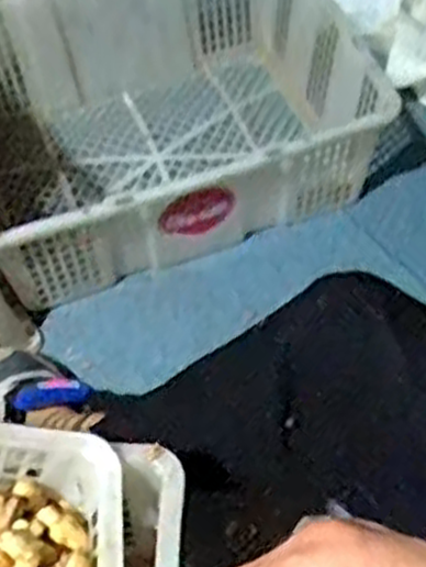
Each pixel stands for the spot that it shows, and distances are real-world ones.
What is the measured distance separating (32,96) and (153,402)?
0.558 metres

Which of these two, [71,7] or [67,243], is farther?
[71,7]

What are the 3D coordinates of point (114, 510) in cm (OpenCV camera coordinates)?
(-5.9, 13.6, 51.2)

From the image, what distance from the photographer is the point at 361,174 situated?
1.026m

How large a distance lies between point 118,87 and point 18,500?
0.720 m

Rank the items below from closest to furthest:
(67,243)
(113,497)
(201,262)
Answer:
(113,497), (67,243), (201,262)

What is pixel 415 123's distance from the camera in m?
1.126

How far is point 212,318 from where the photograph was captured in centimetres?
94.5

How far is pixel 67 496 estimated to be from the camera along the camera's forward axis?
0.560 m

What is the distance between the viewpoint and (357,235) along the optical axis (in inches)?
40.59

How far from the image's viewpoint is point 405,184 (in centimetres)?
109.3

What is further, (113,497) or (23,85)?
(23,85)

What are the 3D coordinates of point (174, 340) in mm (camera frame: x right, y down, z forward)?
(-43, 62, 941)

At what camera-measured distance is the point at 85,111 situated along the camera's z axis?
44.65 inches

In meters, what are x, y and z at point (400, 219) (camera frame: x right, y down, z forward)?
(0.229, -0.078, 1.056)

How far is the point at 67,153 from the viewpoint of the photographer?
1078 mm

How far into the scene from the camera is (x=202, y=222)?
951mm

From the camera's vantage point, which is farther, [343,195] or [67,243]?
[343,195]

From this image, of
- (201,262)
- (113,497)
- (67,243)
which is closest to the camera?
(113,497)

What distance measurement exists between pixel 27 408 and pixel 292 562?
1.947 ft

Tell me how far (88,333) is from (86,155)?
24.6 cm

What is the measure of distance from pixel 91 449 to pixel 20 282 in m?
0.429

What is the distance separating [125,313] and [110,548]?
48.5 centimetres
